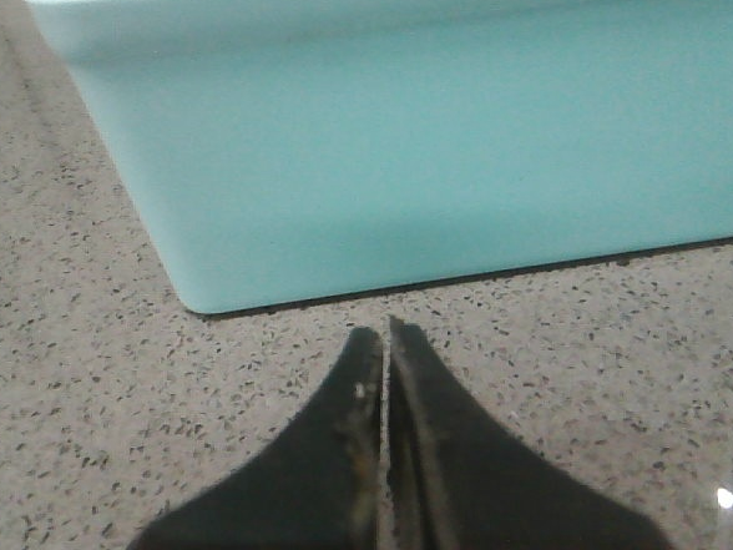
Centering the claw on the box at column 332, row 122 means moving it 1.1 centimeters left and 4.1 centimeters up.
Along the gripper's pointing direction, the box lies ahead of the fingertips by 5.9 centimeters.
